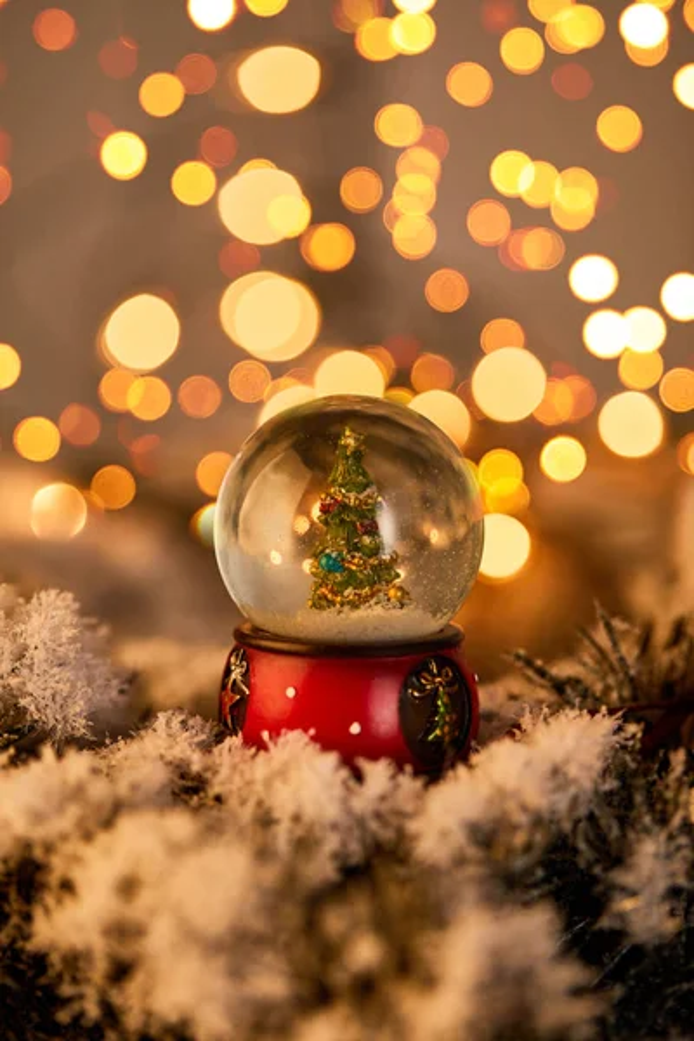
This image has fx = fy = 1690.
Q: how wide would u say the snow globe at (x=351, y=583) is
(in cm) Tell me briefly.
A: About 6.0 centimetres.
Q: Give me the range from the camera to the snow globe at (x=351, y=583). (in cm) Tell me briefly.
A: 40.2 centimetres, roughly.
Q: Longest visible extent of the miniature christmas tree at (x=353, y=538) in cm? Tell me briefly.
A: Somewhere around 4.3 centimetres.
